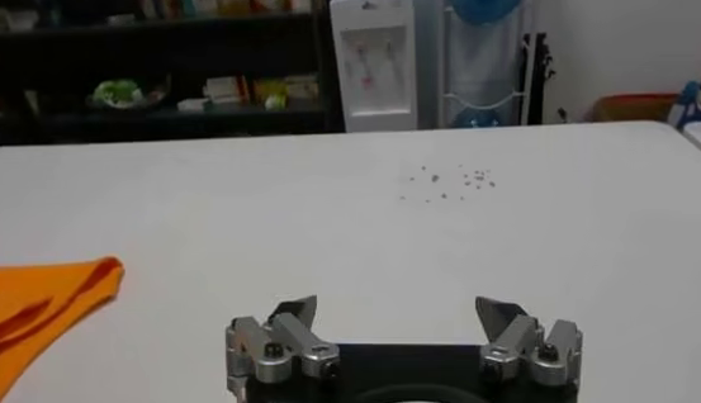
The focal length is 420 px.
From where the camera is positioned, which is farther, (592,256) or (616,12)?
(616,12)

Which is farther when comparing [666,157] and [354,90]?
[354,90]

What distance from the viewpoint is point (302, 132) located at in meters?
2.111

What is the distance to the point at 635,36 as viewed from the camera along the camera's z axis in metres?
1.707

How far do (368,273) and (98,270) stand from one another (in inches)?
10.62

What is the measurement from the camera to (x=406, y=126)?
168.0cm

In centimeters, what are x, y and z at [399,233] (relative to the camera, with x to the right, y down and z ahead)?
(5.2, 3.4, 43.0)

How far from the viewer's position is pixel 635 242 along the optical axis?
1.220 feet

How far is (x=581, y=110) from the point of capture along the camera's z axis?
1.911 m

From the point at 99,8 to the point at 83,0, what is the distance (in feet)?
0.241

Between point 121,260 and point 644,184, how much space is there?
58.4 cm

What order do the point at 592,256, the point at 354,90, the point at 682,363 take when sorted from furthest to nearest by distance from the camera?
the point at 354,90 > the point at 592,256 > the point at 682,363

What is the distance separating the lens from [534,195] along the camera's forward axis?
458 mm

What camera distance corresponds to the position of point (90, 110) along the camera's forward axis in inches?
79.82

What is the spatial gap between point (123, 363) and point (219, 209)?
0.715 ft

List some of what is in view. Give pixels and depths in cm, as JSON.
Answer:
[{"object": "shirt", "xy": [43, 306], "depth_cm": 40.2}]

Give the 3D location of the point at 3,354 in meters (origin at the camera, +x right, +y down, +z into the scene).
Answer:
(-0.285, 0.126, 0.358)

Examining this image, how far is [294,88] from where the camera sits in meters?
1.916
